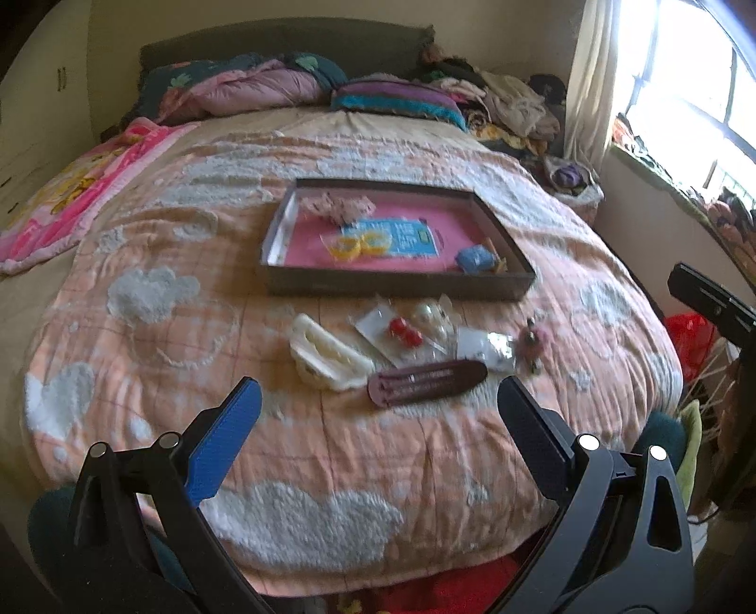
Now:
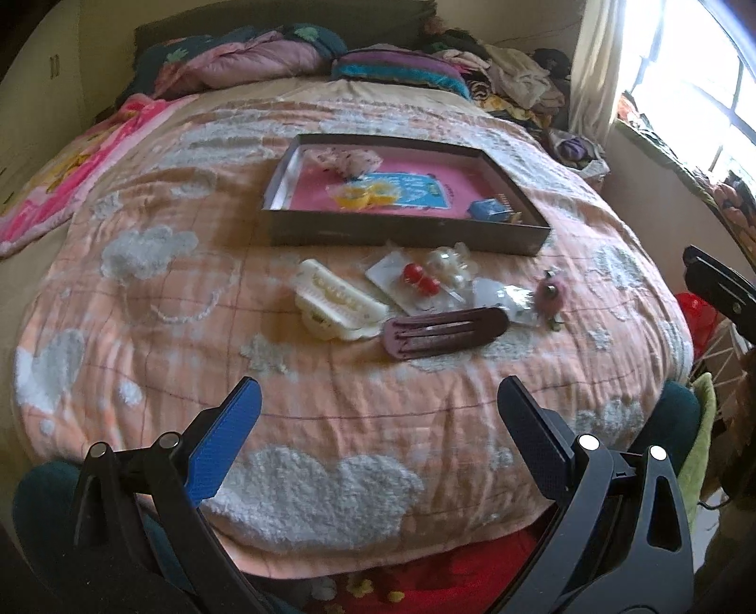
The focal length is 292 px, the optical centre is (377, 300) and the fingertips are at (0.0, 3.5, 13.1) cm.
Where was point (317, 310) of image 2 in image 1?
[309, 364]
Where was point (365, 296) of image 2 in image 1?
[352, 351]
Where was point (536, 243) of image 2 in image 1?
[521, 290]
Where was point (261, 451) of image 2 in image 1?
[260, 485]
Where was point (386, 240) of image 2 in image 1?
[375, 293]
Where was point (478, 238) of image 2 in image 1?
[464, 288]
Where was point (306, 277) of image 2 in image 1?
[299, 332]
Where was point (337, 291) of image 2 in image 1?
[327, 345]
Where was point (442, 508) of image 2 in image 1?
[422, 538]
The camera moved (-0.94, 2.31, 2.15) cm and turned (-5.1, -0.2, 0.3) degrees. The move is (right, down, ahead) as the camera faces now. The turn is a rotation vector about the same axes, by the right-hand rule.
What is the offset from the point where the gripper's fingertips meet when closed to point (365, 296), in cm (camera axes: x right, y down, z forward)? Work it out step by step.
Same point in image 1: (352, 351)
Lens distortion: small
Without the rotation = (352, 351) rotated by (5.1, 0.2, -0.3) degrees = (354, 325)
Parallax in y = 325 - 296 = 29 px
Pixels from centre = 325 - 300 = 25 px
Depth = (focal length * move down - pixels from centre * move ahead) / parallax = (292 * 2.31 - 25 * 2.15) / 29 = (674.52 - 53.75) / 29 = 620.77 / 29 = 21.4 cm
Right of the camera = (x - centre x) * depth / focal length = (365 - 377) * 21.4 / 292 = -0.9 cm
Down from the camera = (y - centre y) * depth / focal length = (296 - 300) * 21.4 / 292 = -0.3 cm
From the fingertips = (right, down, depth) - fingertips = (-0.9, -0.3, 21.4) - (0.0, 3.5, 13.1) = (-0.9, -3.8, 8.3) cm
If I closed now, would that point be between the fingertips? no
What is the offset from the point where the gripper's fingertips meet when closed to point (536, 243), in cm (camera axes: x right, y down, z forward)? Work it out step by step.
Same point in image 1: (521, 290)
Lens distortion: too large to triangulate
Depth ≈ 29.1 cm
Right of the camera ≈ 17.9 cm
Down from the camera ≈ -6.4 cm
From the fingertips = (right, down, depth) - fingertips = (17.9, -6.4, 29.1) - (0.0, 3.5, 13.1) = (17.9, -9.9, 16.0) cm
If I closed now, would that point be between the fingertips? no
